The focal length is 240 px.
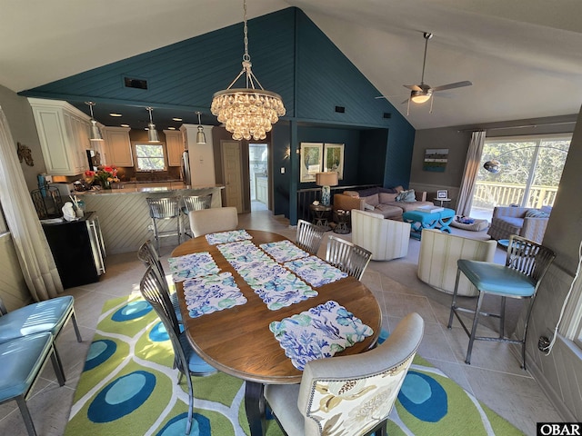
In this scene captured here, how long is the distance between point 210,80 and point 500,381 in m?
5.15

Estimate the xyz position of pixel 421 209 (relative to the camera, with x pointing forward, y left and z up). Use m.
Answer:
(5.25, -2.83, 0.19)

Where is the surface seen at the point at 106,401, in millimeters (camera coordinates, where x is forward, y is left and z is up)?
(1658, 1260, -1254)

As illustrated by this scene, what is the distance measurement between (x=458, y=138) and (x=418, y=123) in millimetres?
1166

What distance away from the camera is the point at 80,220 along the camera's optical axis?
3.00 meters

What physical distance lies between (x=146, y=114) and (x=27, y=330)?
437 cm

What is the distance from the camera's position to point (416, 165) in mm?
7680

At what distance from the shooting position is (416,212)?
5.05 meters

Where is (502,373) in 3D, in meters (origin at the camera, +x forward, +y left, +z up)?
(1.91, -1.66, -1.23)

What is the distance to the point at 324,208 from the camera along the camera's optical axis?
215 inches

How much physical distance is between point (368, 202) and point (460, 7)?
14.9 ft

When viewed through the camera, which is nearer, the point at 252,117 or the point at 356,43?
the point at 252,117

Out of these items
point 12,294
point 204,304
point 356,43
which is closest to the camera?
point 204,304

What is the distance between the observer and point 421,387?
1770mm

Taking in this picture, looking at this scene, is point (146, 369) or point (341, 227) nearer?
point (146, 369)

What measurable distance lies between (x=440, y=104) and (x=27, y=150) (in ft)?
25.4

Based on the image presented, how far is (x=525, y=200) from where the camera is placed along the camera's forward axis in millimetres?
5613

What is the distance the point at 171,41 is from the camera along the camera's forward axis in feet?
11.9

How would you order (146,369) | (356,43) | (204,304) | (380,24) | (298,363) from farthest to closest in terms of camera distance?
(356,43), (380,24), (146,369), (204,304), (298,363)

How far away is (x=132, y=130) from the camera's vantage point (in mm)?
7074

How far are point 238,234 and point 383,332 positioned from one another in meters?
1.78

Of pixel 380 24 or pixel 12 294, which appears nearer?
pixel 12 294

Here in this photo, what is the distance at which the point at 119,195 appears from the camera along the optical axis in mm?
4039
